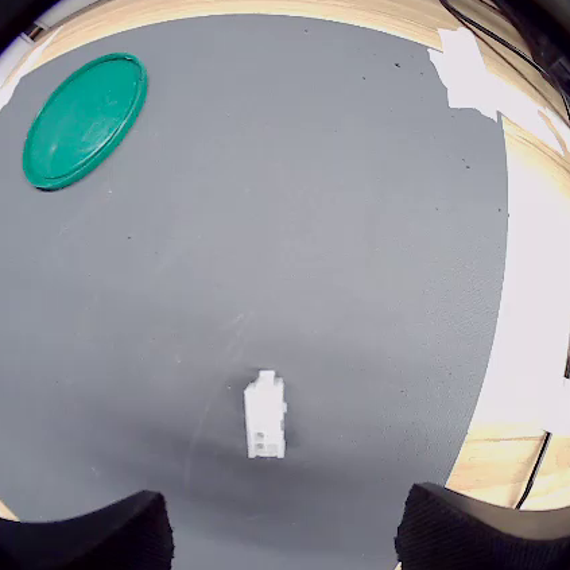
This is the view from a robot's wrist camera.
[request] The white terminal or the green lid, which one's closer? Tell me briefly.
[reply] The white terminal sits closer.
